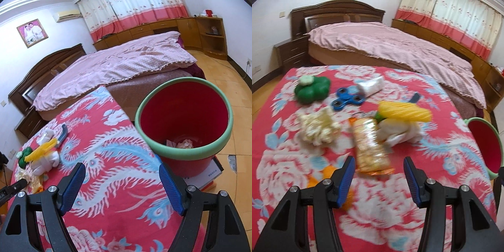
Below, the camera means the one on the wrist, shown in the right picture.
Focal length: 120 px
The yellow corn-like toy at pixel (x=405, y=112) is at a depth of 6 inches.
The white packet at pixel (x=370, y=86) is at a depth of 10 inches.
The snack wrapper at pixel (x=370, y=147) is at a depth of 7 inches.
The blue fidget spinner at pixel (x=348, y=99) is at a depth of 10 inches.
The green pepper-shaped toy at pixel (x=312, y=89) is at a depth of 9 inches.
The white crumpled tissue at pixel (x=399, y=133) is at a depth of 7 inches.
